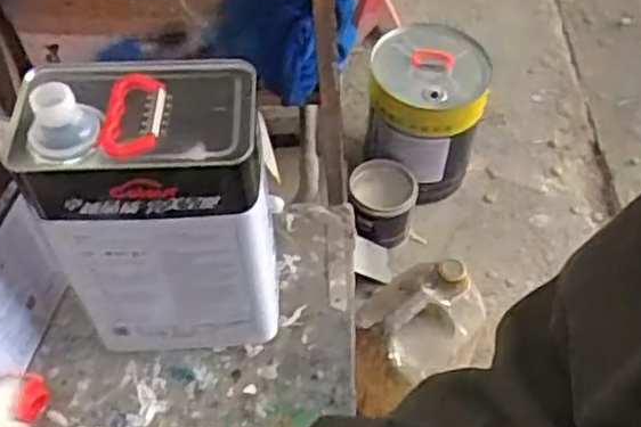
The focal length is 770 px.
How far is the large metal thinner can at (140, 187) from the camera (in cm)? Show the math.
Edge pixels: (145, 60), (143, 351)
Physical size ≈ 24.6 cm
Apparent size = √((145 - 143)² + (351 - 60)²) = 291 px
Depth = focal length × physical size / apparent size = 770 × 24.6 / 291 = 65.1 cm
